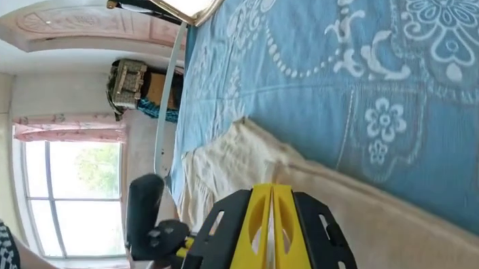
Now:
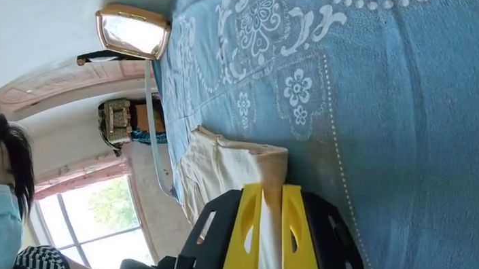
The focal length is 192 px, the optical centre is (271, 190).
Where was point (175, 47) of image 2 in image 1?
[229, 13]
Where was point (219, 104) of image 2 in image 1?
[308, 98]
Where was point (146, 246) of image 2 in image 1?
[120, 222]
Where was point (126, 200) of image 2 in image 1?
[113, 166]
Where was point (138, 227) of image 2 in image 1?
[118, 200]
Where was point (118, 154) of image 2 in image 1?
[118, 118]
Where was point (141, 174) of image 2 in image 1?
[135, 147]
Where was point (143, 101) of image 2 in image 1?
[161, 71]
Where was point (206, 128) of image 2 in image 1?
[259, 123]
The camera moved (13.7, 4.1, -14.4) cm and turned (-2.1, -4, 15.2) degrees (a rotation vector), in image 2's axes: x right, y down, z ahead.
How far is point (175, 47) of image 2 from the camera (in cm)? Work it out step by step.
In image 1: (229, 13)
Lens distortion: too large to triangulate
Depth by eye ≈ 58.5 cm
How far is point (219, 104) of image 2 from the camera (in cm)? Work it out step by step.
In image 1: (308, 98)
Lens distortion: too large to triangulate
Depth by eye ≈ 36.0 cm
